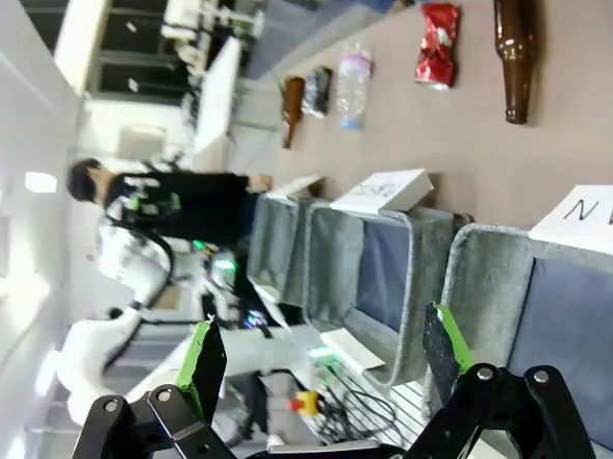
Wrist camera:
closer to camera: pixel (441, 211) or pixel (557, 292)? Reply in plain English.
Pixel (557, 292), by the look of it.
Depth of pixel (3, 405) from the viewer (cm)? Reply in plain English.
Estimated at 217.8 centimetres.
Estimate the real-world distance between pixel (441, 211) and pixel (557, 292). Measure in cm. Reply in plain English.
Around 18.2 centimetres.
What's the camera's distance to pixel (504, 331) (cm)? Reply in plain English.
It's 37.0 centimetres away.
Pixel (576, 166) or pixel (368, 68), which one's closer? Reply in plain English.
The nearer one is pixel (576, 166).
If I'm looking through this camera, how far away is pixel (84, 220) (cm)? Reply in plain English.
459.0 centimetres from the camera.
